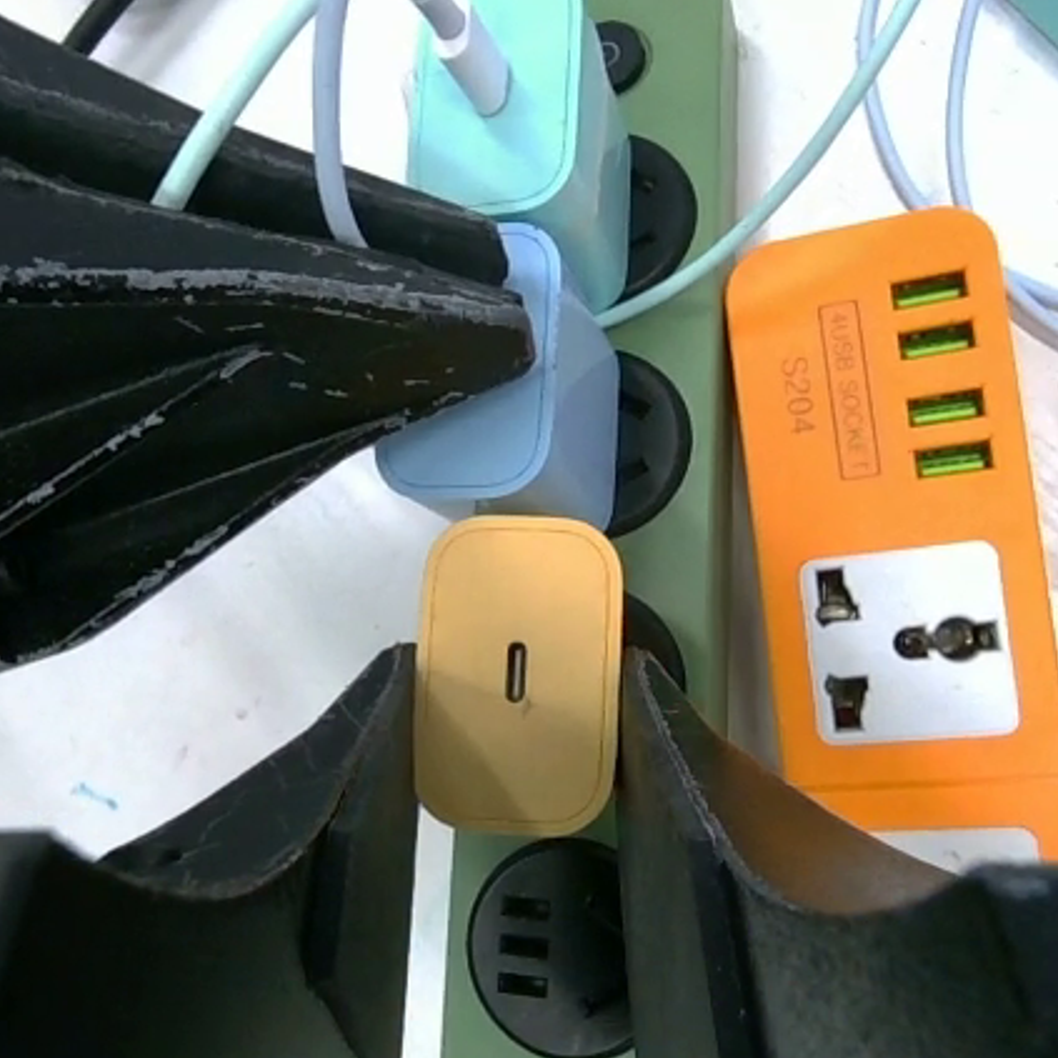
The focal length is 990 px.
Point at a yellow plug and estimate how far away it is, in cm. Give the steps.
Position in the image: (521, 626)
Endpoints: (512, 831), (525, 519)
Apparent size = sqrt((525 - 512)**2 + (831 - 519)**2) = 312 px
Physical size ~ 4.2 cm
Distance = focal length * physical size / apparent size = 990 * 4.2 / 312 = 13.3 cm
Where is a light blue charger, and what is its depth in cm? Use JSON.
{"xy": [534, 446], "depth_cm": 13.8}
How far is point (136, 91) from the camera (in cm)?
10.9
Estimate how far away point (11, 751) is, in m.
0.279
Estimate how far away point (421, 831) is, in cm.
10.9
